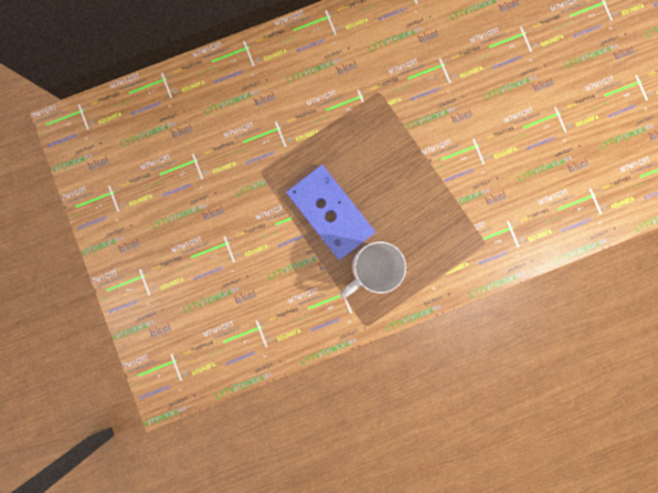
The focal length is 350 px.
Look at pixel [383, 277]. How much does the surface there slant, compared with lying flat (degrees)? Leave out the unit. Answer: 1
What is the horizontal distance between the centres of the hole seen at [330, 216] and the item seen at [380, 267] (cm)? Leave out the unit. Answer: 12.8
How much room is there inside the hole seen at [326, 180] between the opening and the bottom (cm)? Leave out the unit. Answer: 0.5
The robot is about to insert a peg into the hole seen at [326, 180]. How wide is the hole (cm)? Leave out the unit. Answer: 1.3
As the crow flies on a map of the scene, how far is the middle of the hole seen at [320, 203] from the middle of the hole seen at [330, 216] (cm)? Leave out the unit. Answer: 3.1
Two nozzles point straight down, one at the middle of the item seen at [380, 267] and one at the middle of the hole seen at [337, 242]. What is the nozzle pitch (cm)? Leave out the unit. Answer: 8.4
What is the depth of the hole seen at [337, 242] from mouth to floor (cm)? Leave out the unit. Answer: 0.9
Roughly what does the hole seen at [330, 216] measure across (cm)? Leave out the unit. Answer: 2.5
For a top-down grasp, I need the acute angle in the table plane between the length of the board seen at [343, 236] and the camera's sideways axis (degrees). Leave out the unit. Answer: 52
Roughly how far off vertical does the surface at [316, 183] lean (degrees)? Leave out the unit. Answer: 90
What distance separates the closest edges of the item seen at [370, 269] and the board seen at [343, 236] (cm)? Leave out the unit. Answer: 0.9
